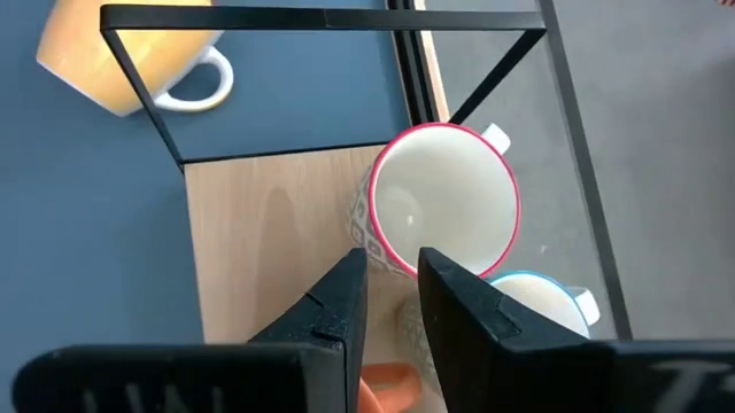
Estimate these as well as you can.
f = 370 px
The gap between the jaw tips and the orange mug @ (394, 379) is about one hundred thirteen millimetres.
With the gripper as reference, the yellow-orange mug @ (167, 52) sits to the left.
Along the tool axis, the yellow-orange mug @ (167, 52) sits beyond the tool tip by one hundred seventy-seven millimetres.
